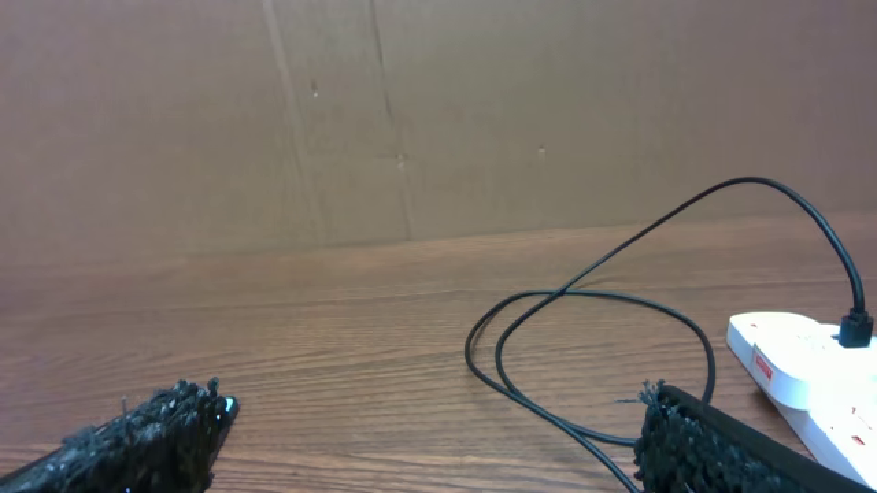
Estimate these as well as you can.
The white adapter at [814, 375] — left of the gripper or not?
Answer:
no
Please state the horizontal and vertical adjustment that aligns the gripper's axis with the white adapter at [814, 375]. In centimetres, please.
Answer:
Go 22.2 centimetres to the right and 10.6 centimetres down.
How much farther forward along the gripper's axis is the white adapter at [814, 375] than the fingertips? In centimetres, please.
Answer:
Estimated 13.3 centimetres.
